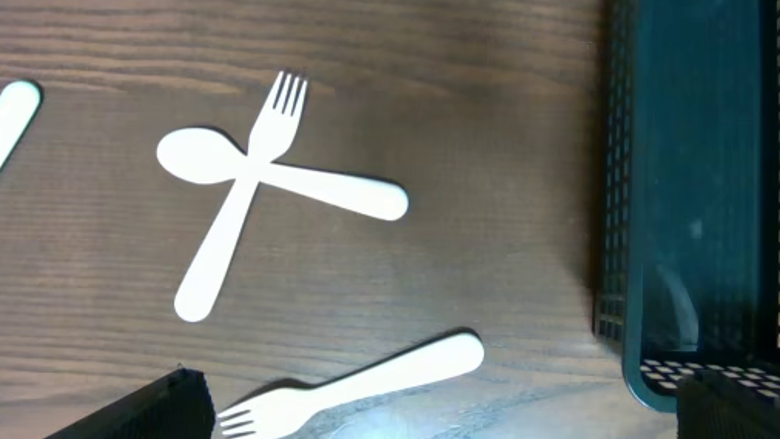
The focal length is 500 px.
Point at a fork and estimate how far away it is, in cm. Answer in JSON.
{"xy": [270, 415], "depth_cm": 29.2}
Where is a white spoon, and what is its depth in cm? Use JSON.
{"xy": [13, 111], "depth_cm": 31.1}
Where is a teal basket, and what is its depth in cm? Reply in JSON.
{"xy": [753, 274], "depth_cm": 31.0}
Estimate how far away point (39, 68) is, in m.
0.318
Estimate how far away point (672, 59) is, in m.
0.328
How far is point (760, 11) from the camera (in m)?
0.330
